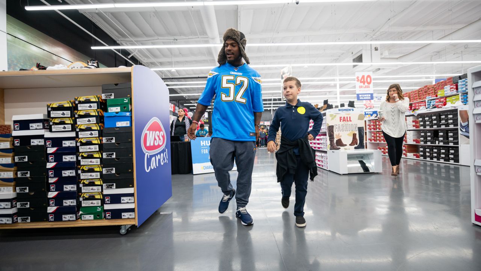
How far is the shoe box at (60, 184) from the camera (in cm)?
168.3
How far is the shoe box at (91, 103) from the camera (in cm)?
168.5
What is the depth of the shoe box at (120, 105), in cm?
165.7
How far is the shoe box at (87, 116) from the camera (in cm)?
167.5
